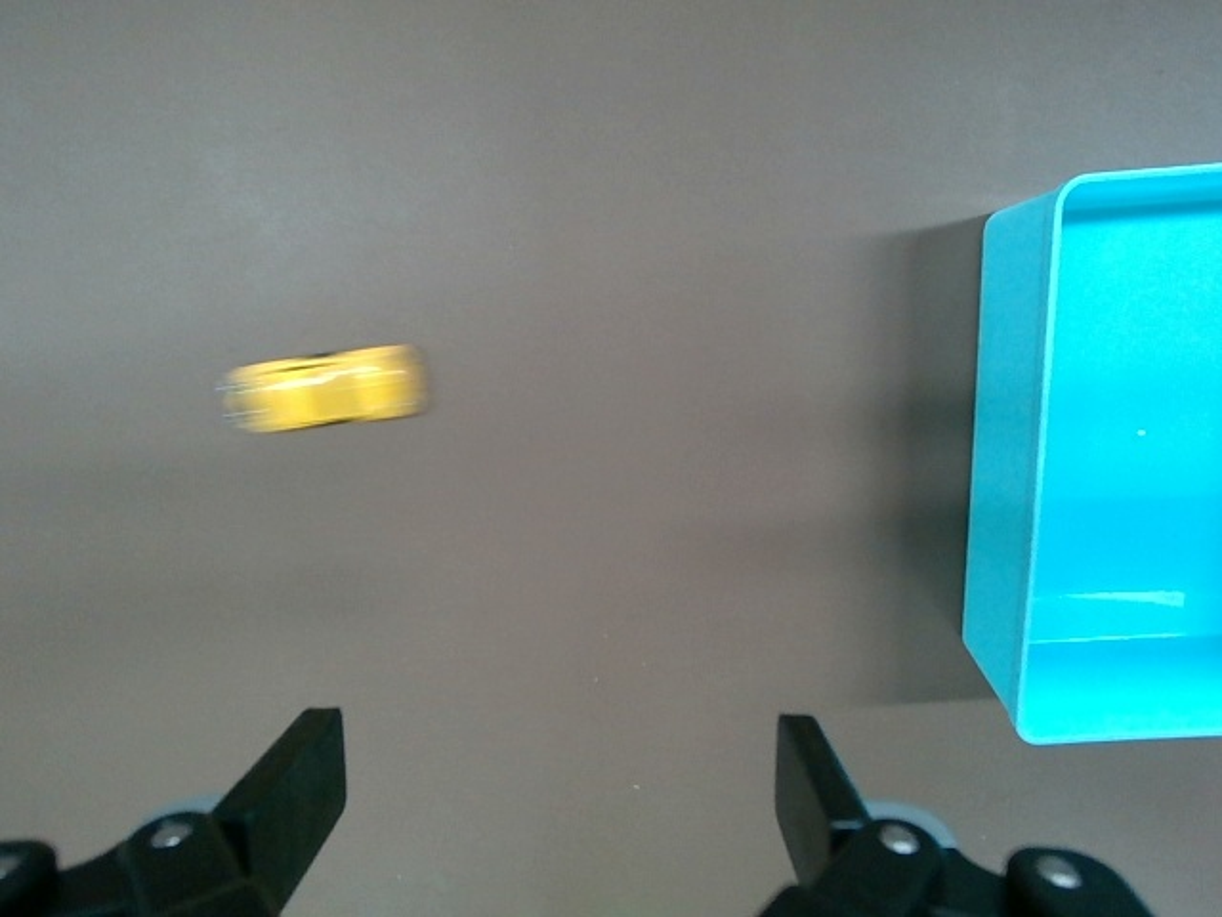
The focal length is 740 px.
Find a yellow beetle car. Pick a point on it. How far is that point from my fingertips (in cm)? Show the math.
Where the fingertips would meet: at (567, 730), depth ~ 16.4 cm
Yellow beetle car: at (375, 383), depth ~ 49.3 cm
Ahead = object depth - fingertip depth = 49.3 - 16.4 = 32.9 cm
Right of the fingertips ~ -15.0 cm
Down from the fingertips ~ -11.2 cm
Distance = sqrt(ahead**2 + right**2 + down**2) = sqrt(32.9**2 + (-15.0)**2 + (-11.2)**2) = 37.9 cm
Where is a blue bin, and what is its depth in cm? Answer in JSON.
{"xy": [1093, 616], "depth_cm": 51.9}
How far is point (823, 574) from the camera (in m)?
0.521
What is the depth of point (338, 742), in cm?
15.1
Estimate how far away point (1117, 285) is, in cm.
46.7
